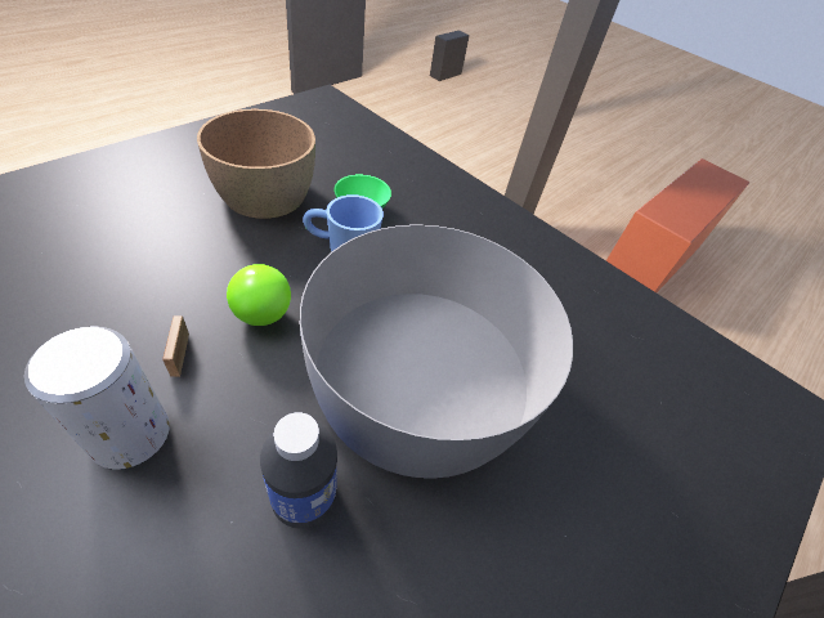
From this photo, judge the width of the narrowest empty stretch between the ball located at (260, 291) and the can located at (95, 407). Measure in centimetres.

11.0

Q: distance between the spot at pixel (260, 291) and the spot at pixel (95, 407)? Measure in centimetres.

18.5

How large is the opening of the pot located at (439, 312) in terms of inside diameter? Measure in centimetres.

24.8

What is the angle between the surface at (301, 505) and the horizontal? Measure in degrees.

90

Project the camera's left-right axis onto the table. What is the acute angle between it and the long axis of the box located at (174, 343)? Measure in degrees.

82

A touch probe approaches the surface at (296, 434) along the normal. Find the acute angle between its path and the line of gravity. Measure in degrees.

0

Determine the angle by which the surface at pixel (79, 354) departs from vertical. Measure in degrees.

90

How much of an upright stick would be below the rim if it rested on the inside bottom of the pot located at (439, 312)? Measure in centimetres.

9.8

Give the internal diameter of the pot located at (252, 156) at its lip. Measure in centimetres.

14.0

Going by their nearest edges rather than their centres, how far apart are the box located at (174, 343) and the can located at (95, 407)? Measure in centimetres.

3.2

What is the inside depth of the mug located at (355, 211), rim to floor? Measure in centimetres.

5.7

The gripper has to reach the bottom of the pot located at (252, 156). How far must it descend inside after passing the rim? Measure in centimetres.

8.7

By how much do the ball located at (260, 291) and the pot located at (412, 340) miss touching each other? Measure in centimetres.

4.1

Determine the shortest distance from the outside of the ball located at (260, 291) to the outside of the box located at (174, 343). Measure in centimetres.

4.5

